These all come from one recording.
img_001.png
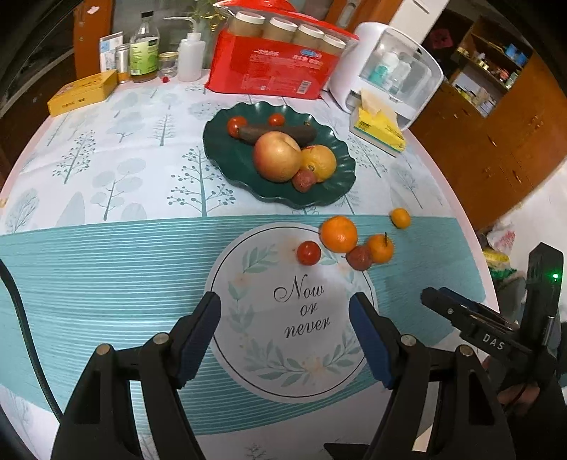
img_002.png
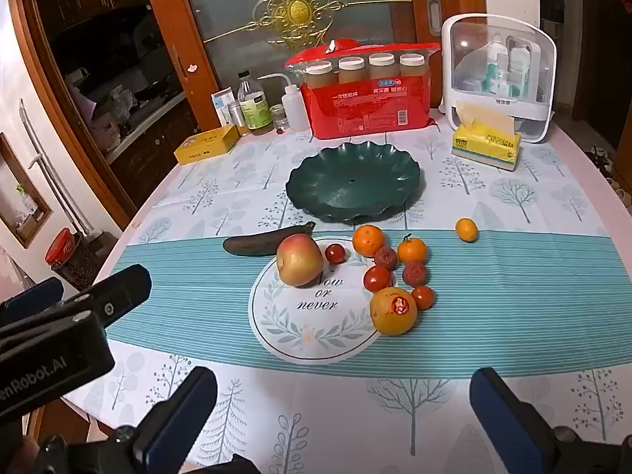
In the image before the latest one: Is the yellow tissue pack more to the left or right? right
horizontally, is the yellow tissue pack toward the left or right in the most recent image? right
